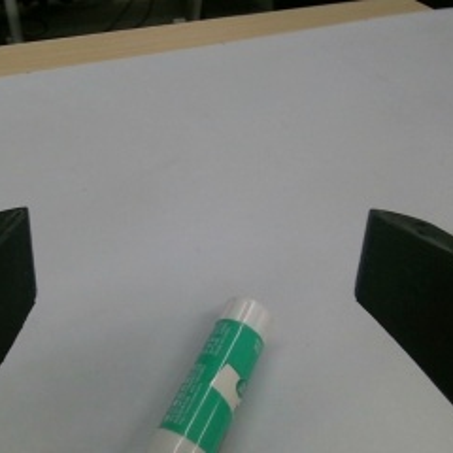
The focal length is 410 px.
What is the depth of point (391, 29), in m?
0.49
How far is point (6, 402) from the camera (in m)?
0.18
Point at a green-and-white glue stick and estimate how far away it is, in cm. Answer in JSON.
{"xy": [199, 416], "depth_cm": 16.2}
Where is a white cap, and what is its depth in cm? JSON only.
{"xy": [246, 310], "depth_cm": 19.5}
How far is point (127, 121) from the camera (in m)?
0.33
